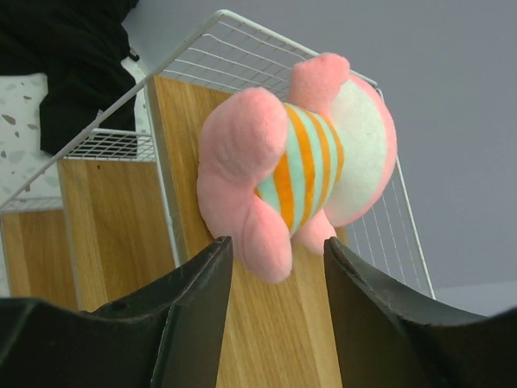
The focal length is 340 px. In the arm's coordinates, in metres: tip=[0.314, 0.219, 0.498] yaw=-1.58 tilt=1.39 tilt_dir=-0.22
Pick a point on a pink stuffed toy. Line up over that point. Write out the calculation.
Pink stuffed toy: at (296, 168)
Where the gripper would land: (75, 292)
Gap right in the image ≈ 0.018 m
Gap up in the image ≈ 0.042 m
Image right, in the arm's axes = (cos(yaw), sin(yaw)) = (cos(-1.58), sin(-1.58)) = (-0.009, -1.000)
Image up, in the arm's axes = (-sin(yaw), cos(yaw)) = (1.000, -0.009)
Move = gap right · image right + gap up · image up = 0.018 · (-0.009, -1.000) + 0.042 · (1.000, -0.009) = (0.042, -0.018) m
Goal = tip + move = (0.314, 0.219) + (0.042, -0.018) = (0.356, 0.201) m
Distance to move = √(0.042² + (-0.018)²) = 0.046 m
Lined up to begin with (within 0.02 m)? 0.046 ≥ 0.02, so no
